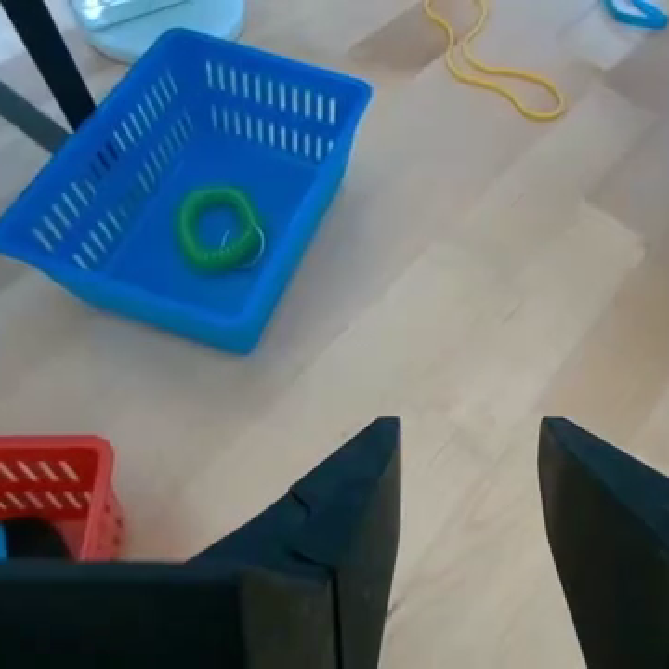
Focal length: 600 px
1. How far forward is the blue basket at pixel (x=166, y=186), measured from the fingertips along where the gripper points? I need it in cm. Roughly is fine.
24 cm.
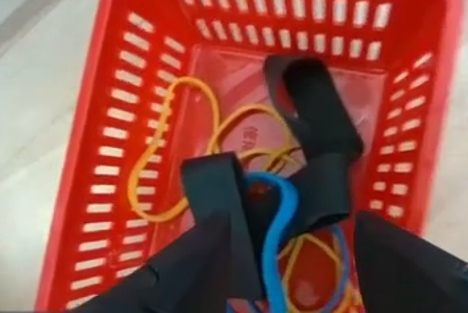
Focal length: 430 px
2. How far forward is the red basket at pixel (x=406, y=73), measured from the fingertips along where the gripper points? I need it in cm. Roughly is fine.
6 cm.
